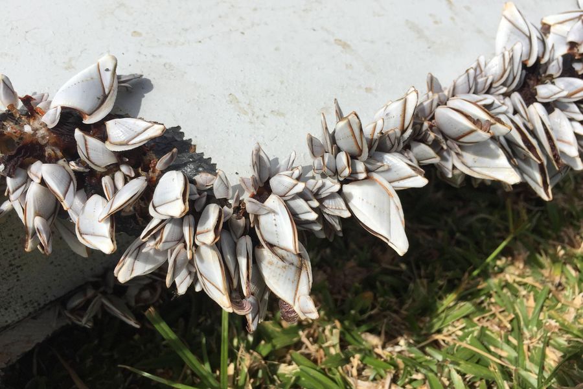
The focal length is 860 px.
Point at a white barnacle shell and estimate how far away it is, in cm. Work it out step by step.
Location: (377, 210)
Endpoints: (357, 181), (406, 251)
Size in pixels = √((406 − 357)² + (251 − 181)²) = 85 px
Actual size ≈ 3.2 cm
Distance from the camera = focal length × actual size ÷ size in pixels = 860 × 3.2 ÷ 85 = 32.4 cm
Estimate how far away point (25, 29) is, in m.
0.36
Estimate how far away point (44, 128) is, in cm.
31.7
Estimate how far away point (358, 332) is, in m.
0.42
